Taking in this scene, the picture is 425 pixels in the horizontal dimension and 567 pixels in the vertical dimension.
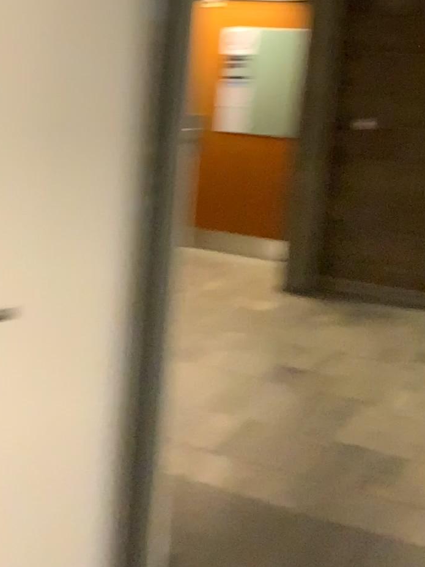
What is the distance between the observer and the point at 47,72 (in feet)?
6.39

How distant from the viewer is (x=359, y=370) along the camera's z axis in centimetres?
511

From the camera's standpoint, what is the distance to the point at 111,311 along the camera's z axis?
2.24 meters

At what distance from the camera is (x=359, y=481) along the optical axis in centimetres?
379

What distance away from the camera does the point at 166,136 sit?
2.09 meters

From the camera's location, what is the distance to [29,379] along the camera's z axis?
82.2 inches

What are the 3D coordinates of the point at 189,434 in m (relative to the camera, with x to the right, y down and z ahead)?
(-0.10, 0.61, 4.06)

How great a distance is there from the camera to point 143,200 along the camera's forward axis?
219cm

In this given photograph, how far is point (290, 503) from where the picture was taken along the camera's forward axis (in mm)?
3519

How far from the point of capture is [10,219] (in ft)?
6.43
